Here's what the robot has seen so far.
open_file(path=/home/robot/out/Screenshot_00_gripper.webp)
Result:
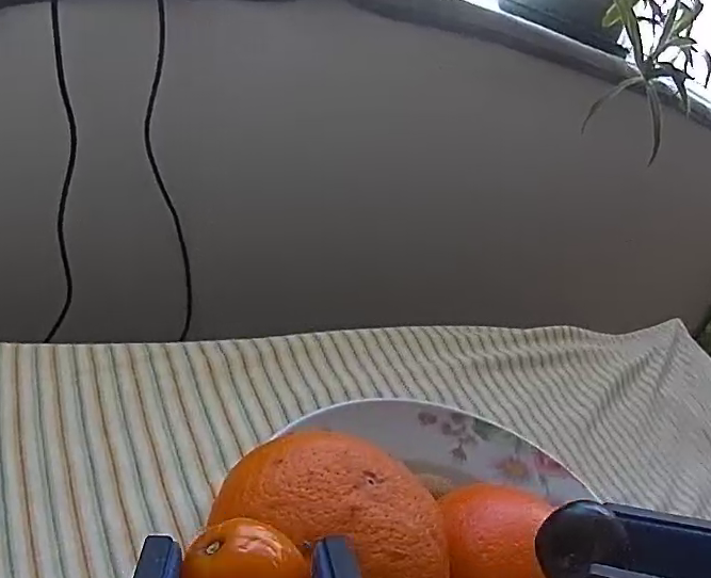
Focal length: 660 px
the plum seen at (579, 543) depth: 133 millimeters
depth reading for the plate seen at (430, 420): 291 millimeters
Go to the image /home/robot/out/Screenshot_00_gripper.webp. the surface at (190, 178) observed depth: 461 millimeters
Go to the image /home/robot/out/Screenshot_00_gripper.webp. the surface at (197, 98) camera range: 426 millimeters
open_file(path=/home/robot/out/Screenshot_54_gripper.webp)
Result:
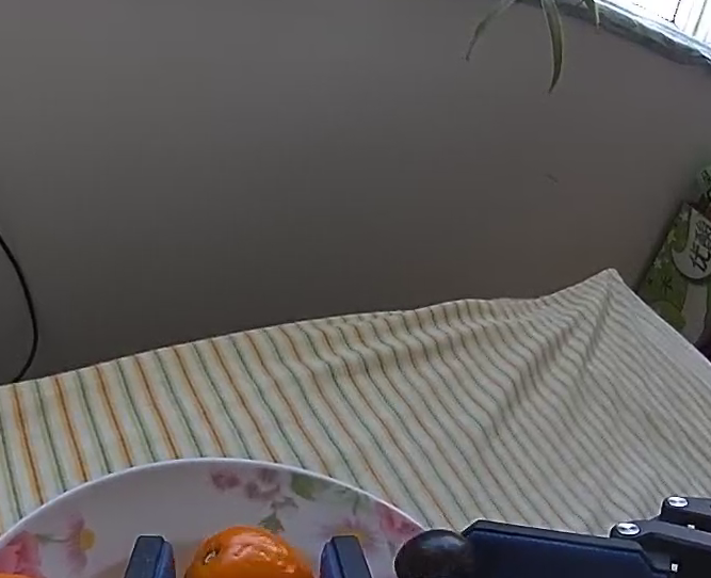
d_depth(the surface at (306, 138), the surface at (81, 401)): 208 millimeters
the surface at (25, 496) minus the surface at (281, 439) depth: -62 millimeters
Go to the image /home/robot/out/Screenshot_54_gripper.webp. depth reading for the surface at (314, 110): 456 millimeters
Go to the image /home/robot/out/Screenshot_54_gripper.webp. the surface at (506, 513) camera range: 271 millimeters
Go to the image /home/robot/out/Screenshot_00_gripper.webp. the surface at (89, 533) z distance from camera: 218 millimeters
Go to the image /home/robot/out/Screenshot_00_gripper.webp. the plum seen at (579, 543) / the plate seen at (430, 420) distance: 160 millimeters
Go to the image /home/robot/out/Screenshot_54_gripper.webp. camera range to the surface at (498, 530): 165 millimeters
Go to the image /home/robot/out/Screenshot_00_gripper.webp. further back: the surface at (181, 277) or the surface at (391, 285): the surface at (391, 285)
